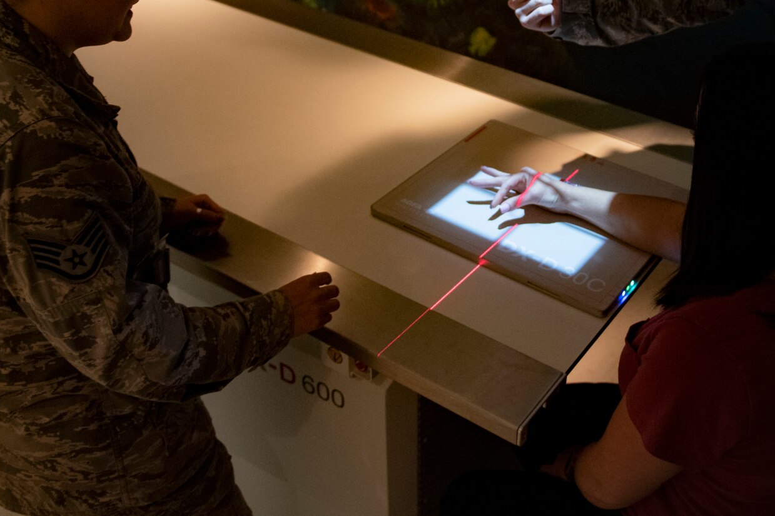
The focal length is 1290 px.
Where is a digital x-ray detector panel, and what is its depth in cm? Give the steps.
Position in the image: (538, 230)
Edges: (405, 180), (655, 260)
Size in pixels = sqrt((655 - 405)^2 + (260 - 180)^2) = 262 px
Real size: about 43.6 cm
Depth = focal length * real size / size in pixels = 1290 * 43.6 / 262 = 214.7 cm
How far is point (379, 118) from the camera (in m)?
2.47
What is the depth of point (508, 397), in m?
1.80
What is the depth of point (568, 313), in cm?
196.6
